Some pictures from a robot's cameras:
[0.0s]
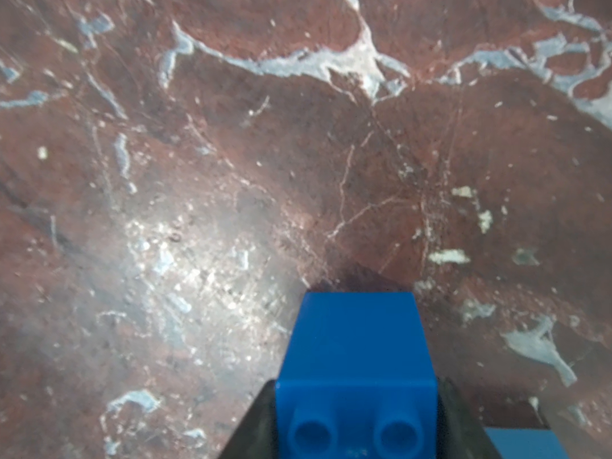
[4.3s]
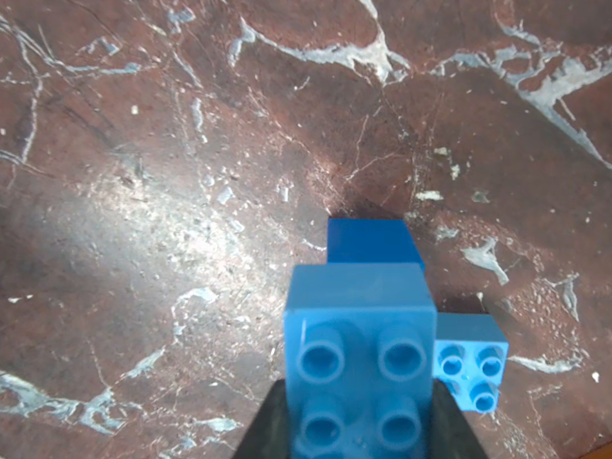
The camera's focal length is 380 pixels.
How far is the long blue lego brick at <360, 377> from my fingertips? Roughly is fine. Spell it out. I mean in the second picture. Twenty millimetres
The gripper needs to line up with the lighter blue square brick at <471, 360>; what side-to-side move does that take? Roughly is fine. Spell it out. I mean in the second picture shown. Forty-seven millimetres right
